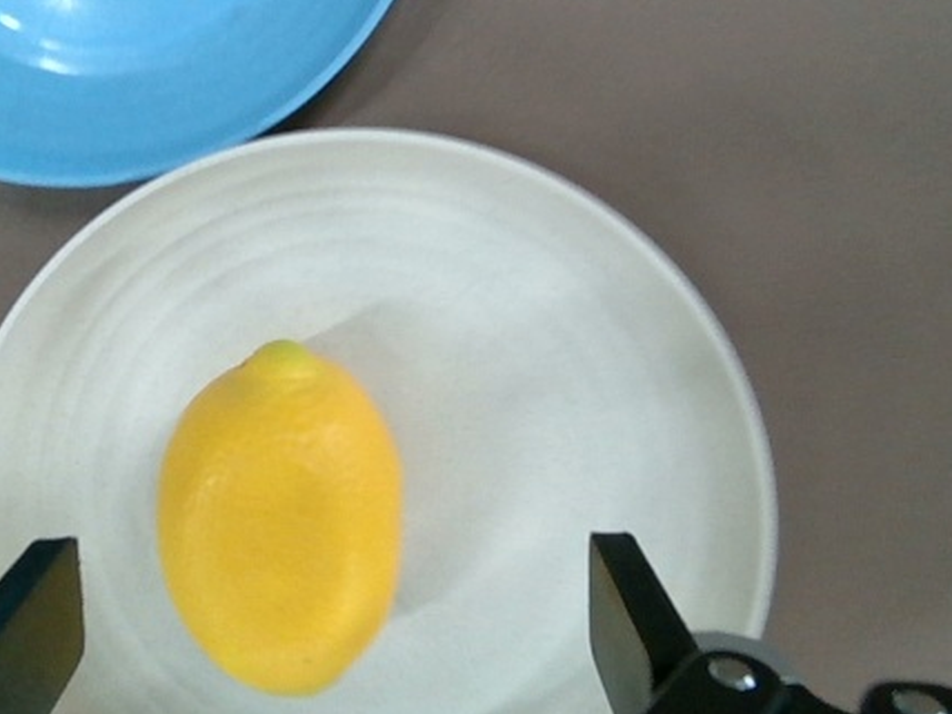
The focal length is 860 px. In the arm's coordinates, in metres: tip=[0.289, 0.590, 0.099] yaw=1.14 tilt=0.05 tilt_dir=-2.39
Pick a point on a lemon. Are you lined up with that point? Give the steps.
Lemon: at (281, 477)
Spot straight below the gripper: (354, 470)
Error right in the picture ≈ -0.017 m
Error up in the picture ≈ 0.000 m
Picture right, in the arm's axes = (cos(yaw), sin(yaw)) = (cos(1.14), sin(1.14)) = (0.418, 0.909)
Picture up, in the arm's axes = (-sin(yaw), cos(yaw)) = (-0.909, 0.418)
Move = error right × picture right + error up × picture up = -0.017 × (0.418, 0.909) + 0.000 × (-0.909, 0.418) = (-0.007, -0.015) m
Target = tip + move = (0.289, 0.590) + (-0.007, -0.015) = (0.282, 0.575) m
Length of the move = √((-0.007)² + (-0.015)²) = 0.017 m
Lined up (within 0.02 m)? 0.017 < 0.02, so yes
